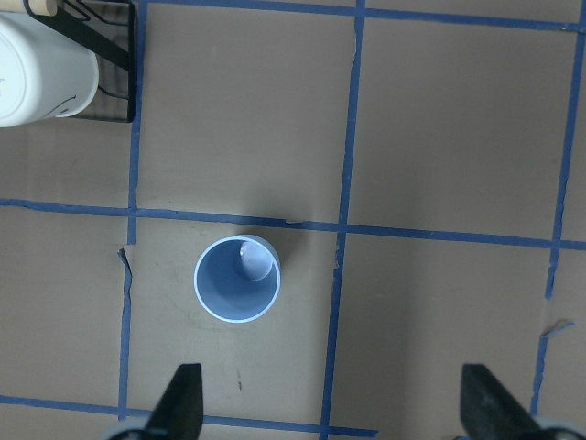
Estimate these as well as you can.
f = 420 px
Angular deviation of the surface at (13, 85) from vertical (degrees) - 72°
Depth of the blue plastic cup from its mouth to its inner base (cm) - 10.2 centimetres
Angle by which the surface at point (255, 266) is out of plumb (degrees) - 88°
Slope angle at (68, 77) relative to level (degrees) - 89°
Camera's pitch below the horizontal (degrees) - 86°
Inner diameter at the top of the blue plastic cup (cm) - 7.2 centimetres
